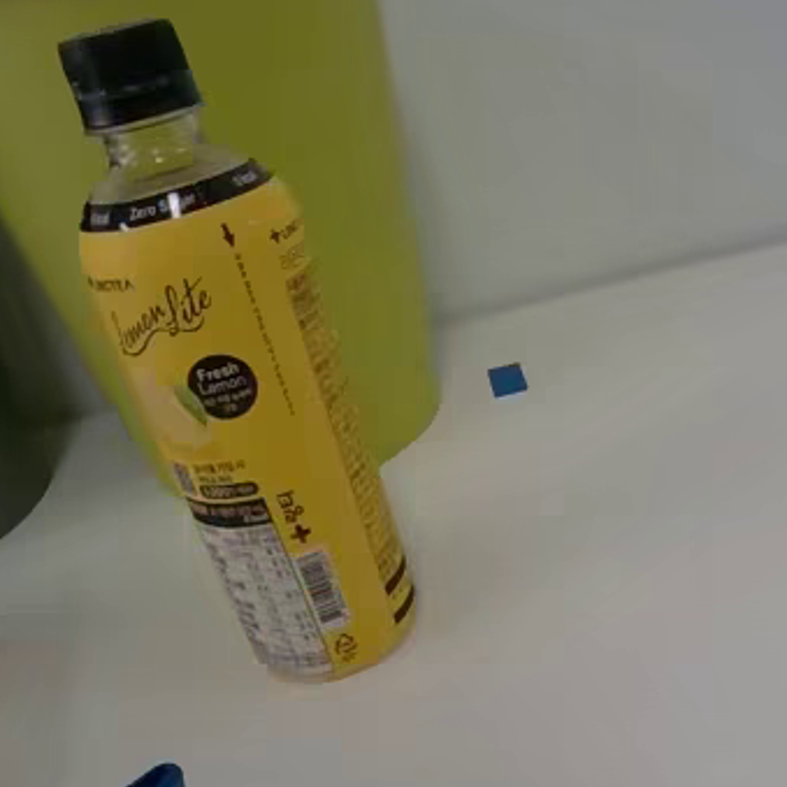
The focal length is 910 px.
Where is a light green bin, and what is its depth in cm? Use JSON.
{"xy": [284, 42], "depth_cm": 34.0}
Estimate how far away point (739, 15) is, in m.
0.520
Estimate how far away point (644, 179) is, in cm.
56.2
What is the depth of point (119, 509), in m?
0.456
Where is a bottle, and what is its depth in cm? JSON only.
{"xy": [203, 286], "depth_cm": 24.1}
